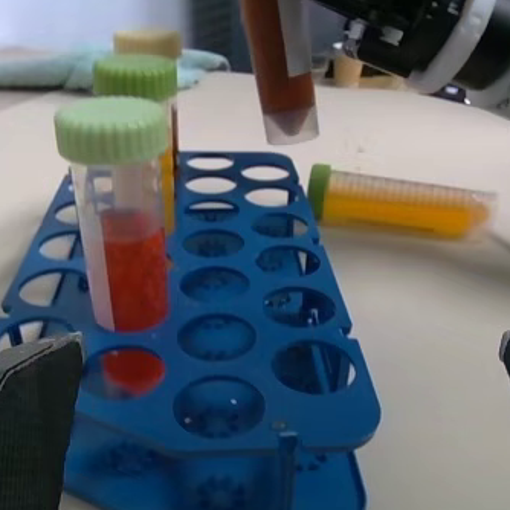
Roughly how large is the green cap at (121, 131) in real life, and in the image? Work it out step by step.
Physical span: about 3.3 cm
Endpoints: (55, 131), (168, 131)
Span in pixels = 168 - 55 = 113 px
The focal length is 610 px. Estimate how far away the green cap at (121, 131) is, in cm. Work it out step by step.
Distance = focal length * physical span / span in pixels = 610 * 3.3 / 113 = 17.8 cm
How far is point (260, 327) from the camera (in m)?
0.212
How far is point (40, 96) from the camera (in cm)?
63.6
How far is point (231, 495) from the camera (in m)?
0.200
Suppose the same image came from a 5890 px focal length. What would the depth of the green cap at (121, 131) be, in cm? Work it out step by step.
Distance = focal length * physical span / span in pixels = 5890 * 3.3 / 113 = 172.0 cm
